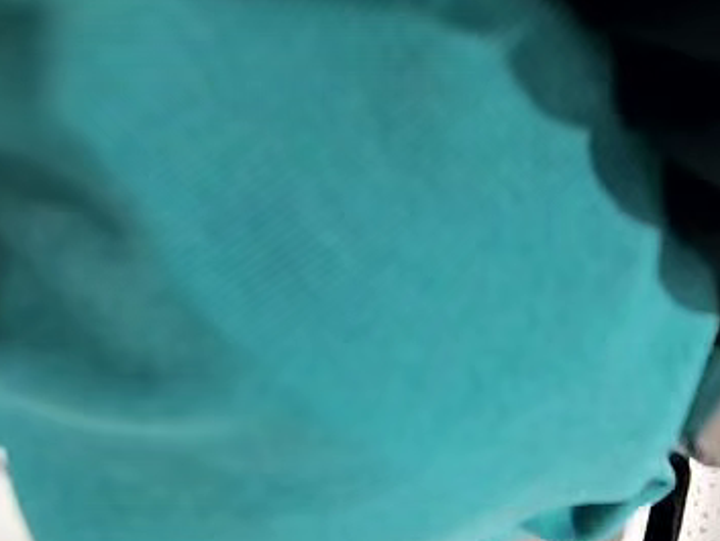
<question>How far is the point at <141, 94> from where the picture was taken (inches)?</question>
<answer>2.3</answer>
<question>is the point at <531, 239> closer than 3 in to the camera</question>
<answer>yes</answer>
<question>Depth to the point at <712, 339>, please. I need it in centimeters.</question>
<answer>6.2</answer>
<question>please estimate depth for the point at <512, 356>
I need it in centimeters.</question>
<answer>6.1</answer>
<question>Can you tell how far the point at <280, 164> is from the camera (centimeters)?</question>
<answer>5.9</answer>
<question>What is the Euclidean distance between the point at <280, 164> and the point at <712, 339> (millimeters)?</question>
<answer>48</answer>
